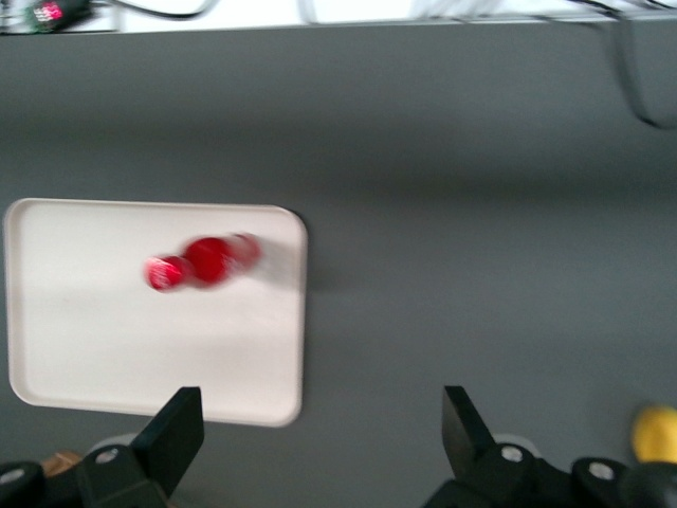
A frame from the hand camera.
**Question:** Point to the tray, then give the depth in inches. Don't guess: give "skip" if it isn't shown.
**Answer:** (105, 350), 20.5 inches

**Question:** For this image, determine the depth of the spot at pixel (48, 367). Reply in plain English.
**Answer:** Roughly 20.8 inches from the viewpoint.

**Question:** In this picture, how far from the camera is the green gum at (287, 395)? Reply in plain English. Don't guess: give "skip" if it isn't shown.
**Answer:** skip

